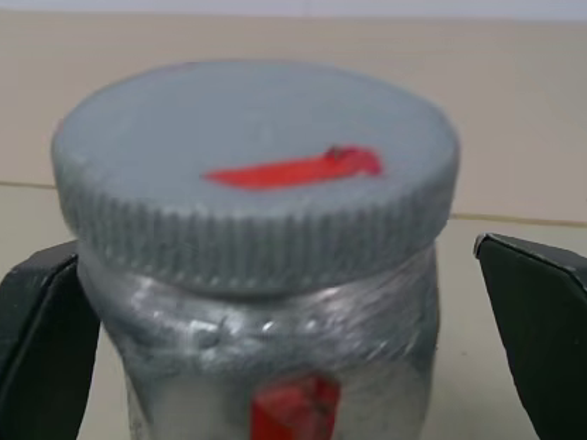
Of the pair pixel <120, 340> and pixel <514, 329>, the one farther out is pixel <514, 329>.
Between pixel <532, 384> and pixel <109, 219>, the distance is 66 mm.
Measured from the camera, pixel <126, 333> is 65 mm away.
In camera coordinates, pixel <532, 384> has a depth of 86 mm.
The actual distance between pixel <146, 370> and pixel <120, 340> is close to 5 mm.
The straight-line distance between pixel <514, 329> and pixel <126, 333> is 61 mm.
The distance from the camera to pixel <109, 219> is 61 mm.
